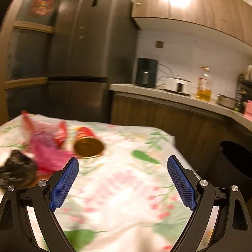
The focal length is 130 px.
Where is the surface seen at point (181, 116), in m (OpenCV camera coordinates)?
(0.405, -0.073, 0.842)

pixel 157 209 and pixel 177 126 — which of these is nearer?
pixel 157 209

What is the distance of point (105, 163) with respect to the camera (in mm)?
282

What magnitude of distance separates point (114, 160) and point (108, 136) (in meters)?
0.133

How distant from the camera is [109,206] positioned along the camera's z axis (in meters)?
0.180

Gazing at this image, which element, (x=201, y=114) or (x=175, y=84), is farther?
(x=175, y=84)

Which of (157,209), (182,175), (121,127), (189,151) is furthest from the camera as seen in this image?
(189,151)

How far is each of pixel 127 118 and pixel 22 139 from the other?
0.791m

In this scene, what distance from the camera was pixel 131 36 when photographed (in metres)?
1.040

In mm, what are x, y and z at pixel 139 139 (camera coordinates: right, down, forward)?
(50, 52, 458)

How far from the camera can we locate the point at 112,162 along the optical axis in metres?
0.292

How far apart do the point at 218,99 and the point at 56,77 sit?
1.653m

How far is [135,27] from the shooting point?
1.060 metres

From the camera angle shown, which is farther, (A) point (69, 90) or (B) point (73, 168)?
(A) point (69, 90)

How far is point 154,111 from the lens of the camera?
90.7 centimetres

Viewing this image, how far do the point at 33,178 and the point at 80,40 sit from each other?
1022 mm

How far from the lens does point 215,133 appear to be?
2.525 ft

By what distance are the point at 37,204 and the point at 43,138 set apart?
0.614 ft

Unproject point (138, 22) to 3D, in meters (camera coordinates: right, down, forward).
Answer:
(0.139, -1.117, 0.989)

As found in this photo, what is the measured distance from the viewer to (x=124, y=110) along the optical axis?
0.990 m

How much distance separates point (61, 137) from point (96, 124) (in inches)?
10.86

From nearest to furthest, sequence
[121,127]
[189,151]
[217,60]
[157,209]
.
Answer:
[157,209]
[121,127]
[189,151]
[217,60]

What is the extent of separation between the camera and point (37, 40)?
78.8 cm
